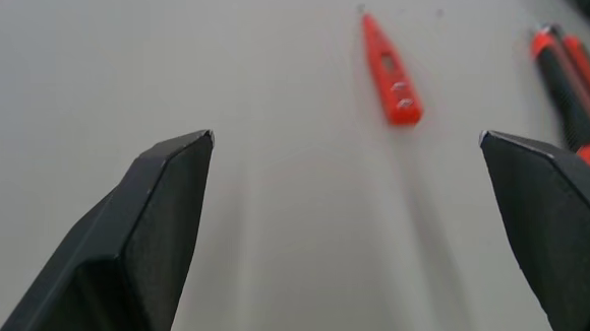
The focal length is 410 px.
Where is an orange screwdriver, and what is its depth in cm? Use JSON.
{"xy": [390, 71], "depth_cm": 21.8}
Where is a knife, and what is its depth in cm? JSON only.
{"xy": [586, 104], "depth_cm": 20.5}
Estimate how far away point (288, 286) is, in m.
0.143
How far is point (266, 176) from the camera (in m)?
0.175
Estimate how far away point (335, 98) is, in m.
0.210
